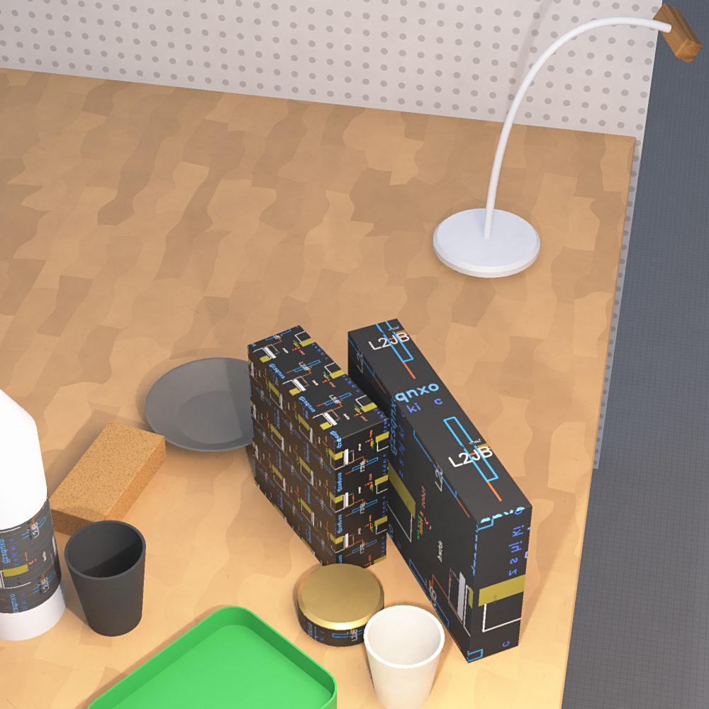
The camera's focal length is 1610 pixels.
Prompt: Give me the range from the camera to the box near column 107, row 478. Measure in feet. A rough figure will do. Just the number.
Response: 6

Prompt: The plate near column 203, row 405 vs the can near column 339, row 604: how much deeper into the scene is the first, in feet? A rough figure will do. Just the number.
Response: 1

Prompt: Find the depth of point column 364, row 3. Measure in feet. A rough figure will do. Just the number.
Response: 7

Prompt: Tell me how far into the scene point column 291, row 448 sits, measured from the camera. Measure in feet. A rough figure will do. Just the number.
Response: 5

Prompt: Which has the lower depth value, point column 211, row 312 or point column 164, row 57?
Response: point column 211, row 312

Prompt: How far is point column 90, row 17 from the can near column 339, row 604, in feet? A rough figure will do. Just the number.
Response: 4

